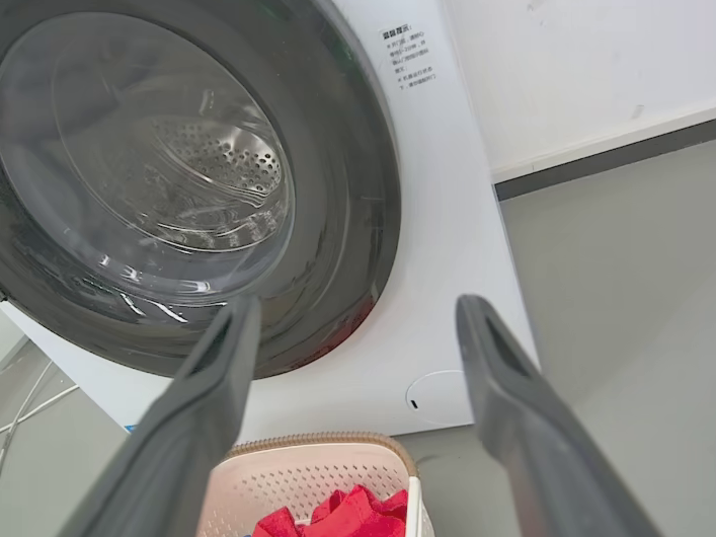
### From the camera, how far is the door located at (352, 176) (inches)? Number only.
16.2

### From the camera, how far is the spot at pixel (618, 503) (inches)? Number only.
2.5

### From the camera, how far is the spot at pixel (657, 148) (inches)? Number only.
39.9

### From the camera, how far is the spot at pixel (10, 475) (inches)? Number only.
40.1

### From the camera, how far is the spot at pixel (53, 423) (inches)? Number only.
43.9

